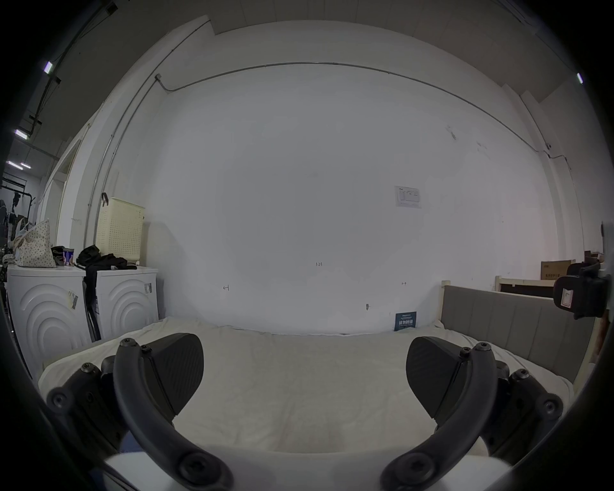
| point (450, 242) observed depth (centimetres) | 117 |
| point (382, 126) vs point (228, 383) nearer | point (228, 383) |
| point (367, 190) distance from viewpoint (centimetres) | 122 |
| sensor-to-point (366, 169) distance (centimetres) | 123 |
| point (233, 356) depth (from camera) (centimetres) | 70 |
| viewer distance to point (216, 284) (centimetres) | 119 |
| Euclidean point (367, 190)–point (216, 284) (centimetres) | 127 |
